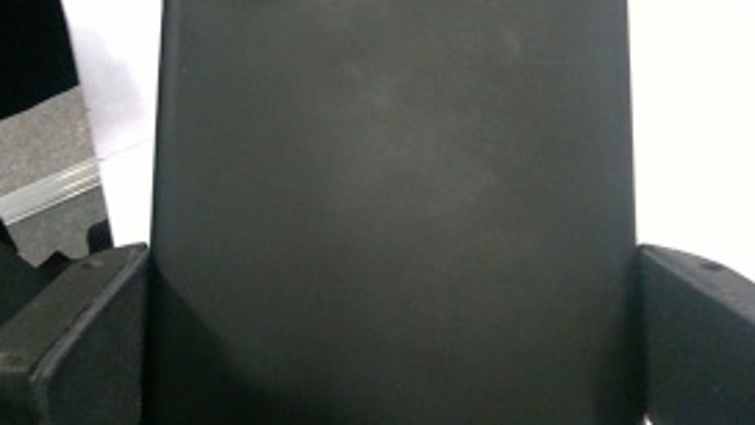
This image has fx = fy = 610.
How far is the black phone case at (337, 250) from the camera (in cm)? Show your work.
Real size ≈ 6.5 cm
Edge pixels: (154, 250), (631, 250)
Size in the image = 631 - 154 = 477 px
Depth = focal length × real size / size in the image = 610 × 6.5 / 477 = 8.3 cm
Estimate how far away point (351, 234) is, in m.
0.08
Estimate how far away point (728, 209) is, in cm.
24.1
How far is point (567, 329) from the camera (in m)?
0.08
